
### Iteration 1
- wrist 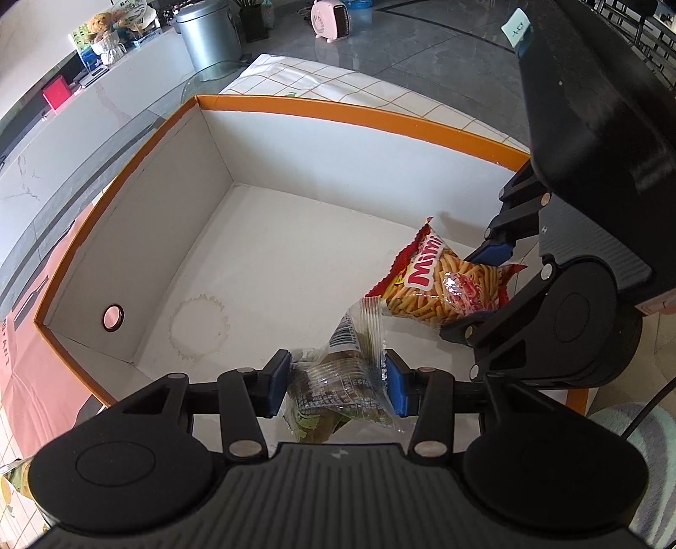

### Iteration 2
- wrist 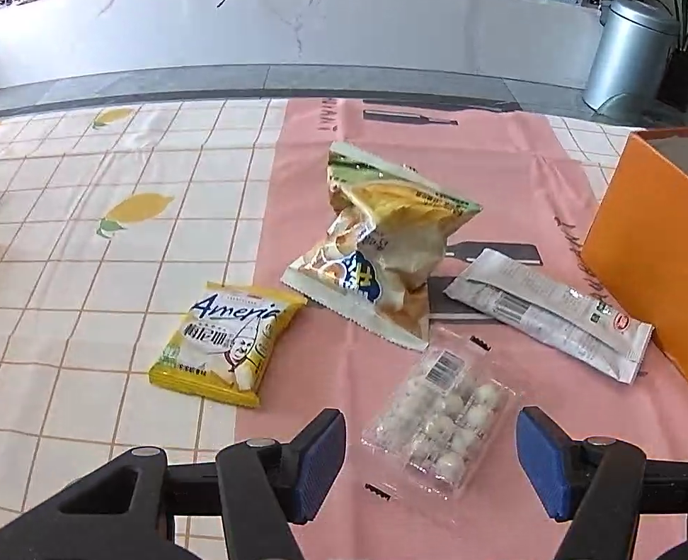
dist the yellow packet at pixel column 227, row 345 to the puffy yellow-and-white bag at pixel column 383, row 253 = 106 mm
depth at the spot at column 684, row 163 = 355 mm
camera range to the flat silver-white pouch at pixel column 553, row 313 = 326 mm
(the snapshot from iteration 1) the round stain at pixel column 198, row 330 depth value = 232 mm
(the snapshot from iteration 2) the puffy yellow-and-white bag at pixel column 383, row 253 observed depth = 314 mm
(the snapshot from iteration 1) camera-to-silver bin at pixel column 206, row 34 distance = 973 mm
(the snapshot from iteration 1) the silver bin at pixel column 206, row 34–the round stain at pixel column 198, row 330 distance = 1436 mm
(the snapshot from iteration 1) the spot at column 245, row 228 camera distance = 269 mm
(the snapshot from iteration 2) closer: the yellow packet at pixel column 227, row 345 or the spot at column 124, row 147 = the yellow packet at pixel column 227, row 345
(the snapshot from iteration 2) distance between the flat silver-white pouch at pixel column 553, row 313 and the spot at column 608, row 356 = 47 mm
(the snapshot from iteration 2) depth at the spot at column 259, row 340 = 297 mm
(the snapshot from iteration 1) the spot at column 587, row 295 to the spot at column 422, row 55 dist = 1551 mm
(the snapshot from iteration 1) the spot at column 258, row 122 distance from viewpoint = 219 mm
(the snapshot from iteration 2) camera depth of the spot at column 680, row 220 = 284 mm
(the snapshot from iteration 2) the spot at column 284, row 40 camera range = 1595 mm
